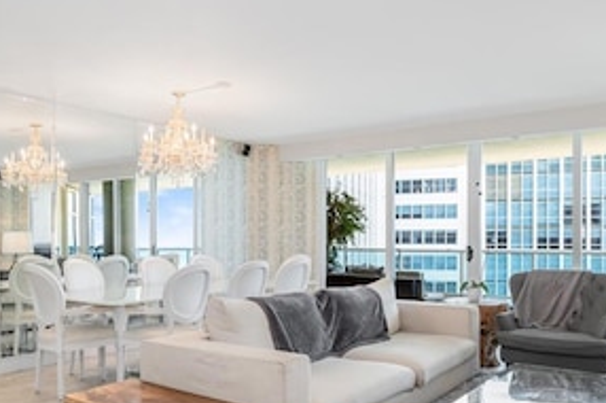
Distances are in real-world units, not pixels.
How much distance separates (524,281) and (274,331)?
246 centimetres

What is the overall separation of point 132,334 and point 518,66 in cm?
378

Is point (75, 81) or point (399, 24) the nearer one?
point (399, 24)

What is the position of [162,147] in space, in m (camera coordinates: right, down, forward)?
(-1.12, -0.42, 4.71)

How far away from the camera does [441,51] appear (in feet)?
12.7

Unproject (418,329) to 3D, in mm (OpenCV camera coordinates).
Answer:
(862, 954, 4130)

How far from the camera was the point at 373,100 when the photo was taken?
5.19 metres

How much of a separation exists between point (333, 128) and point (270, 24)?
311 cm

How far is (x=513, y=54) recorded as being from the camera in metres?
3.87

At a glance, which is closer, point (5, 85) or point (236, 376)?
point (236, 376)

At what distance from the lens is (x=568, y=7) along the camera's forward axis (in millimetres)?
3104

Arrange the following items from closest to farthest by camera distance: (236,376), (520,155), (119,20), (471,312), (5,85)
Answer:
1. (236,376)
2. (119,20)
3. (471,312)
4. (5,85)
5. (520,155)

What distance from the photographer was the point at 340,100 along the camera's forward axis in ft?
17.0

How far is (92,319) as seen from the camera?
4.66m

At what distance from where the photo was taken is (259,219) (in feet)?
24.3

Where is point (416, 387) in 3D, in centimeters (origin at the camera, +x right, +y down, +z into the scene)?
(65, 106, 316)

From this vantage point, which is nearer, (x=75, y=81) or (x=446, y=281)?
(x=75, y=81)

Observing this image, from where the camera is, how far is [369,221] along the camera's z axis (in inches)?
279

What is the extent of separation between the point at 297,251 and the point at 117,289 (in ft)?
9.10

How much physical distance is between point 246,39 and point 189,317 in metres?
2.23

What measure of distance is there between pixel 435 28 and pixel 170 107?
2.86 meters

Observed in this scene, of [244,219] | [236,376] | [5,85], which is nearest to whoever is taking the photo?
[236,376]

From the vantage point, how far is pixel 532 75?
433 centimetres
